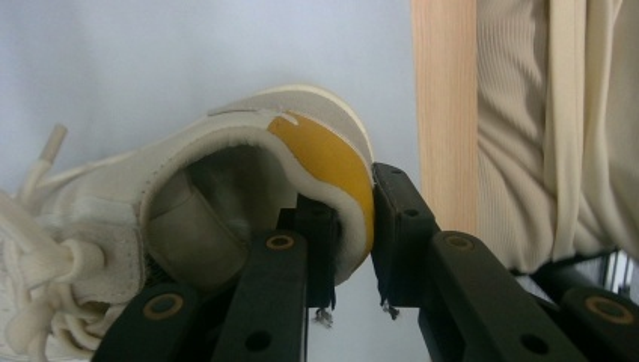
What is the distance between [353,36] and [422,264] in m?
0.104

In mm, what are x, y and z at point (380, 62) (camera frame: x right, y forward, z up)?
(27, 145, 53)

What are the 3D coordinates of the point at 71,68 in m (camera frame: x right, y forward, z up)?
(-0.100, 0.131, 0.045)

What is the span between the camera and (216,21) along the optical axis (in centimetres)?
13.3

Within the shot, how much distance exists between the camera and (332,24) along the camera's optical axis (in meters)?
0.138

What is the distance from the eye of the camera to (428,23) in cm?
16.3

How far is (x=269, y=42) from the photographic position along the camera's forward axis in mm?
137

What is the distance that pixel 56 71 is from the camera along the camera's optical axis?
0.427ft

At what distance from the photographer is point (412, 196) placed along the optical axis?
8.6cm

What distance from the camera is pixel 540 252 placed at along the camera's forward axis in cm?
25.7

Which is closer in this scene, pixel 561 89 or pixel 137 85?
pixel 137 85

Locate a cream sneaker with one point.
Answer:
[226,196]

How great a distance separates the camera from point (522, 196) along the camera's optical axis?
0.247 meters

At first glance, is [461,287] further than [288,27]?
No

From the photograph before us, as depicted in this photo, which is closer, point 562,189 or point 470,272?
point 470,272

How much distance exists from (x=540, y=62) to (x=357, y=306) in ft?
0.627

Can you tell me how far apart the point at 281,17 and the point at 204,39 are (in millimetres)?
33

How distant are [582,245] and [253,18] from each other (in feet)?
0.943
